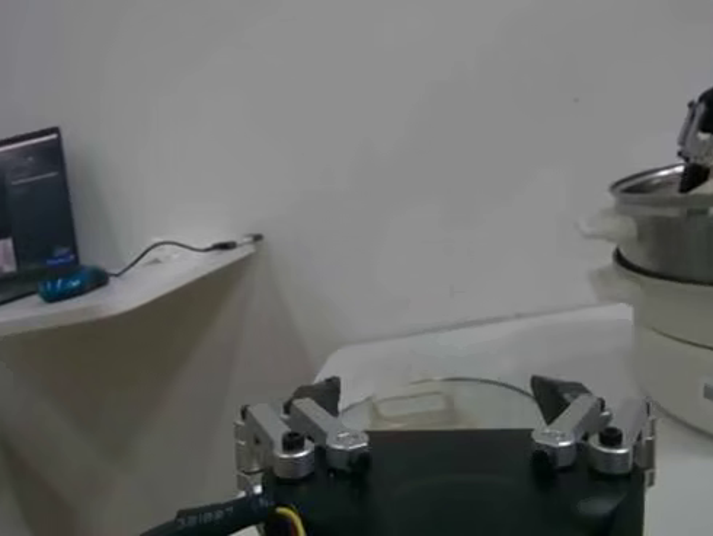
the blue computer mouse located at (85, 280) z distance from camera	60 cm
